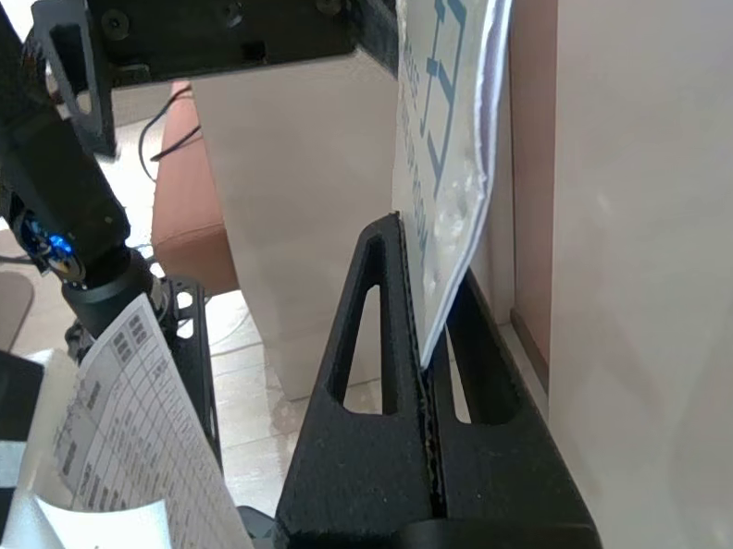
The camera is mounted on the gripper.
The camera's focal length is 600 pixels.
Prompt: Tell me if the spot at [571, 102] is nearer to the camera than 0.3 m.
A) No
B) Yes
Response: A

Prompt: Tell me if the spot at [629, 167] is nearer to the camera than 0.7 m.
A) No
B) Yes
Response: B

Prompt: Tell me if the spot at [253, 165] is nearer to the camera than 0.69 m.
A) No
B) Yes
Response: A

